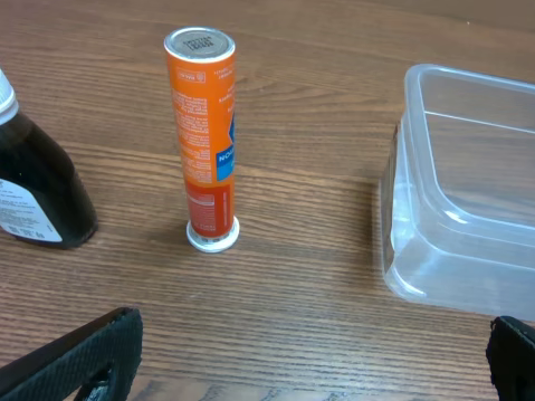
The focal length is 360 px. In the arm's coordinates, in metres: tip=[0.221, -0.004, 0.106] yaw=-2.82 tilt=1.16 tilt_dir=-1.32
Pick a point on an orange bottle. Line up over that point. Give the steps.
Orange bottle: at (199, 47)
Spot straight below the gripper: below the image
Error right in the image ≈ -0.049 m
Error up in the image ≈ 0.101 m
Image right, in the arm's axes = (cos(yaw), sin(yaw)) = (cos(-2.82), sin(-2.82)) = (-0.949, -0.316)
Image up, in the arm's axes = (-sin(yaw), cos(yaw)) = (0.316, -0.949)
Move = error right · image right + error up · image up = -0.049 · (-0.949, -0.316) + 0.101 · (0.316, -0.949) = (0.078, -0.080) m
New position = tip + move = (0.221, -0.004) + (0.078, -0.080) = (0.299, -0.084) m
Distance to move = √(0.078² + (-0.080)²) = 0.112 m
Already lined up (within 0.02 m)? 0.112 ≥ 0.02, so no
